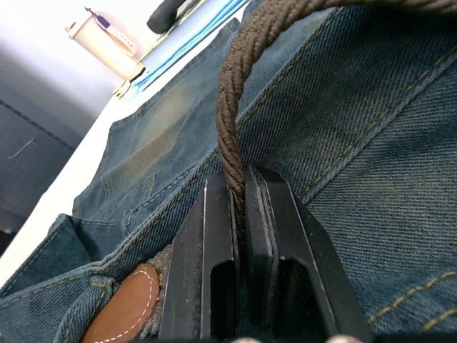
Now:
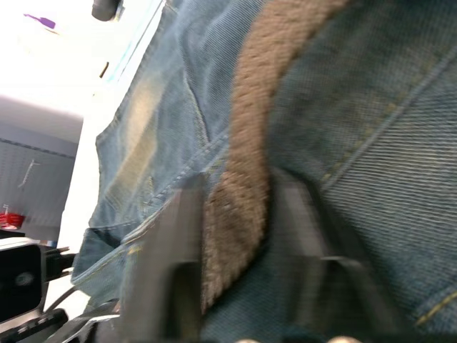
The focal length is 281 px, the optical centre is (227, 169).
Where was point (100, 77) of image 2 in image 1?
[130, 81]
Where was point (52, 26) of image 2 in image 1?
[106, 26]
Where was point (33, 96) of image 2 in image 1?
[60, 82]
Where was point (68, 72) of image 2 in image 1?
[101, 70]
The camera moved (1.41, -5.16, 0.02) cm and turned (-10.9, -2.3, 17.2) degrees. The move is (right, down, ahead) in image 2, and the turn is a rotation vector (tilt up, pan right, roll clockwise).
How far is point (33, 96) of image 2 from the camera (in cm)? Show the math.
Same point in image 1: (60, 82)
Lens distortion: small
With the camera's turn undone = (60, 82) rotated by (10.9, 2.3, -17.2) degrees = (38, 79)
Shift in y = 79 - 96 = -17 px
Pixels from centre = 79 - 169 = -90 px
Depth = (focal length * move down - pixels from centre * move ahead) / shift = (281 * (-5.16) - (-90) * 0.02) / (-17) = (-1449.96 - (-1.8)) / (-17) = -1448.16 / (-17) = 85.2 cm
